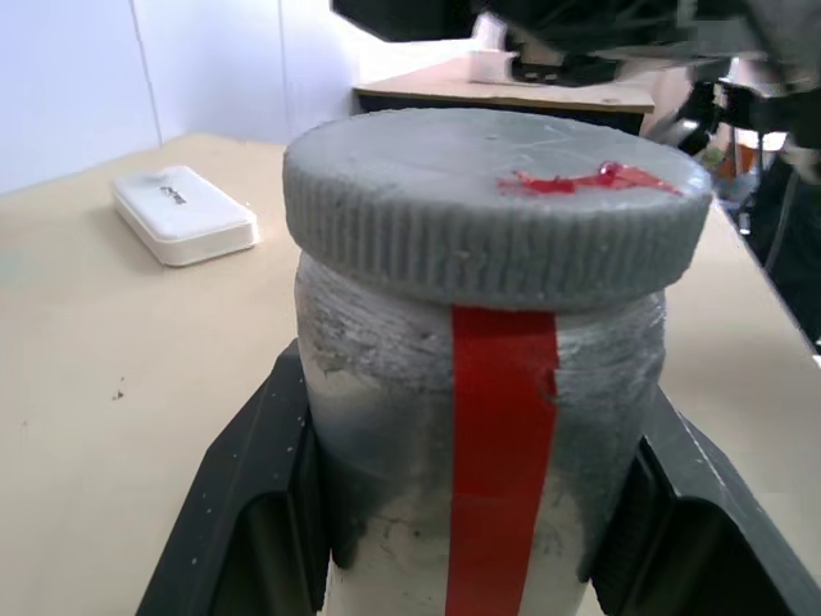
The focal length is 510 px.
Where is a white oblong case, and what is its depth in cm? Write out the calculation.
Pixel: (182, 216)
Endpoints: (129, 225), (239, 203)
Size in the image = sqrt((239 - 129)^2 + (225 - 203)^2) = 112 px
Actual size: about 9.6 cm
Depth = focal length * actual size / size in the image = 510 * 9.6 / 112 = 43.7 cm
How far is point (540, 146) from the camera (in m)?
0.07
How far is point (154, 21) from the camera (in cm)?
68.7
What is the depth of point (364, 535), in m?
0.07
